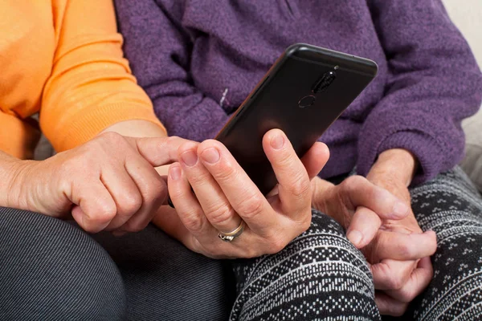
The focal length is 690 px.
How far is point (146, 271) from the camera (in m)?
0.695
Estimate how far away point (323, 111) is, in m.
0.609
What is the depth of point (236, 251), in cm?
67.0
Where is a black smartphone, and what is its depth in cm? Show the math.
Position in the image: (295, 104)
Edge pixels: (234, 156), (351, 54)
Apparent span = sqrt((351 - 234)^2 + (156 - 54)^2) = 155 px
Actual span: about 13.0 cm
Distance = focal length * actual span / apparent span = 690 * 13.0 / 155 = 57.9 cm
